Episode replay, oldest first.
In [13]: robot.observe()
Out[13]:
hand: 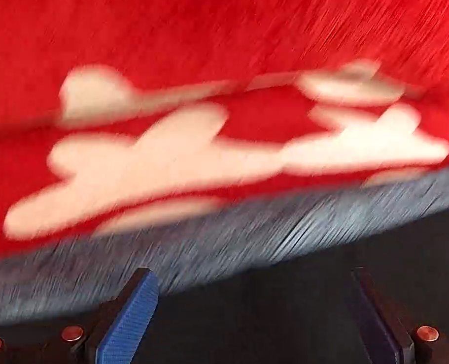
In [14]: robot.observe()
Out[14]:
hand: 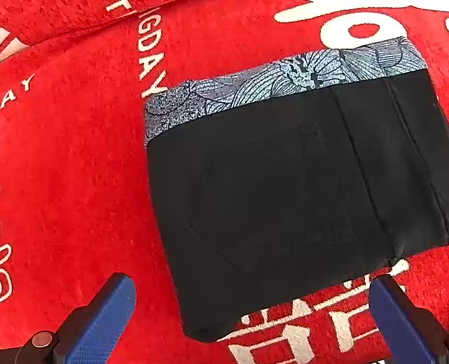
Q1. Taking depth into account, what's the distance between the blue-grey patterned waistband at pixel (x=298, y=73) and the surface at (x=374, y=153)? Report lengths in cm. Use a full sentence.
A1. The distance from the blue-grey patterned waistband at pixel (x=298, y=73) to the surface at (x=374, y=153) is 9.1 cm.

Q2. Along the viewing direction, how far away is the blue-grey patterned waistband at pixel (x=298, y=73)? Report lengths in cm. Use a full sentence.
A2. In camera coordinates, the blue-grey patterned waistband at pixel (x=298, y=73) has a depth of 23.5 cm.

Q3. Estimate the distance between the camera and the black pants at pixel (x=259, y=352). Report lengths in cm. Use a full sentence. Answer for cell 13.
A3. Judging by eye, the black pants at pixel (x=259, y=352) are 16.3 cm from the camera.

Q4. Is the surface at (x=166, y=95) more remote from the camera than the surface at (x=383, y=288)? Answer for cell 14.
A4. yes

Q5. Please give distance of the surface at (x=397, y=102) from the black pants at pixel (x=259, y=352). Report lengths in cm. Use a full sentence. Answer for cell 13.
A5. Between the surface at (x=397, y=102) and the black pants at pixel (x=259, y=352), the distance is 24.8 cm.

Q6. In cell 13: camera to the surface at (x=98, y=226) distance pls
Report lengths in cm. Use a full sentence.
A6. The range from the camera to the surface at (x=98, y=226) is 17.9 cm.

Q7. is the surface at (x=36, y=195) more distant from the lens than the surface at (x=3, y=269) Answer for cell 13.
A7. yes

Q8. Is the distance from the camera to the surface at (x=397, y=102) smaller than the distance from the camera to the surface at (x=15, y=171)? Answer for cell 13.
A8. no

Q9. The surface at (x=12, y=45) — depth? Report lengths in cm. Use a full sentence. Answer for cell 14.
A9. Along the camera's viewing axis, the surface at (x=12, y=45) is 35.8 cm out.

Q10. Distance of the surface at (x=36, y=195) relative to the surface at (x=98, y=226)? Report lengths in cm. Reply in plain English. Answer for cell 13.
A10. Straight-line distance, the surface at (x=98, y=226) to the surface at (x=36, y=195): 5.0 cm.

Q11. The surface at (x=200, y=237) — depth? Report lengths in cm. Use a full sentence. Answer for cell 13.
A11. In camera coordinates, the surface at (x=200, y=237) has a depth of 17.5 cm.

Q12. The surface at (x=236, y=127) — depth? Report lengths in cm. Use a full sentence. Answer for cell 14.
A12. The distance from the camera to the surface at (x=236, y=127) is 23.8 cm.

